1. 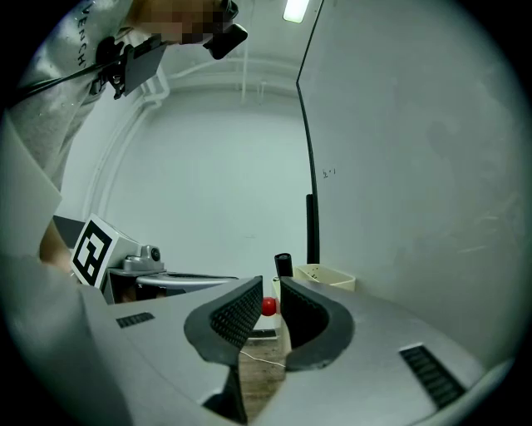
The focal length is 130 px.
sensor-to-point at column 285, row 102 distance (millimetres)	1668
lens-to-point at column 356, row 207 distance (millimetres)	166
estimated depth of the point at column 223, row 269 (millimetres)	1127
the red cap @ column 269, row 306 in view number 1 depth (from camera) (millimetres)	165
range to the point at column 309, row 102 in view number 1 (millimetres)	324
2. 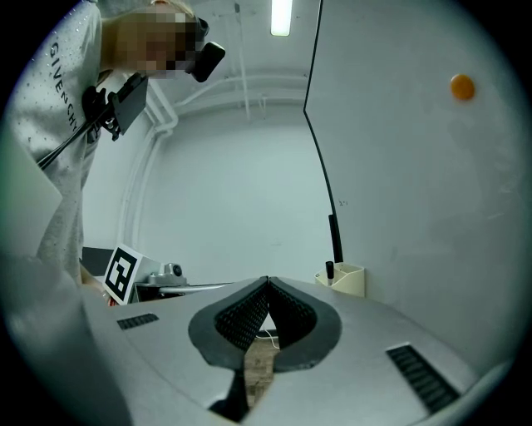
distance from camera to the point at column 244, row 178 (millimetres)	1525
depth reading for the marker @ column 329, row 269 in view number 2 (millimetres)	252
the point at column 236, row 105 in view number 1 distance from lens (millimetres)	1516
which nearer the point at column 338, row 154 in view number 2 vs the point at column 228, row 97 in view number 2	point at column 338, row 154 in view number 2
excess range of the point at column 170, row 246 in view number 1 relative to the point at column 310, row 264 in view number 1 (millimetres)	831
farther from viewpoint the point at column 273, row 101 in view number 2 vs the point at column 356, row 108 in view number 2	point at column 273, row 101 in view number 2
